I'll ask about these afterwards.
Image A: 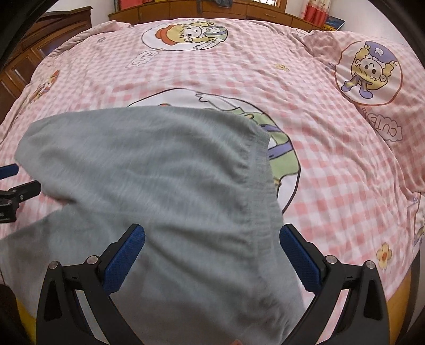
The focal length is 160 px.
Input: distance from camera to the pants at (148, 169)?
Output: 191mm
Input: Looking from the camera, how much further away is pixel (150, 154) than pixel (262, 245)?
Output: 51mm
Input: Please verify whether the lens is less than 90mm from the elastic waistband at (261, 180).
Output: nope
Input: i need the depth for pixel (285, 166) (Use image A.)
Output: 215mm
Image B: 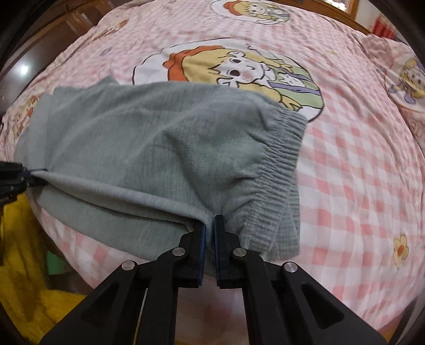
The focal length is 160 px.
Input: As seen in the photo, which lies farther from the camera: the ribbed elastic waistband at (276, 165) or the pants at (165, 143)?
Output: the pants
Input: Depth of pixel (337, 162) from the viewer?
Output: 146mm
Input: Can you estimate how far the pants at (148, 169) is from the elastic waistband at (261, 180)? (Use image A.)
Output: 136mm
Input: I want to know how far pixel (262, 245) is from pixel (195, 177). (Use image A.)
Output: 104mm
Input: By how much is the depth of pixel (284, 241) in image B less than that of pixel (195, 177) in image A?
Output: 87mm
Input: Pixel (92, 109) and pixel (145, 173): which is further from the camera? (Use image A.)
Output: pixel (92, 109)
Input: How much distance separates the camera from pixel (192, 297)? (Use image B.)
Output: 93mm
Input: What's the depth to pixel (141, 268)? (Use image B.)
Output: 66mm
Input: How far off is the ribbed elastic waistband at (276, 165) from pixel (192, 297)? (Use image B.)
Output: 111mm
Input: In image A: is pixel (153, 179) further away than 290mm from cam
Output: nope
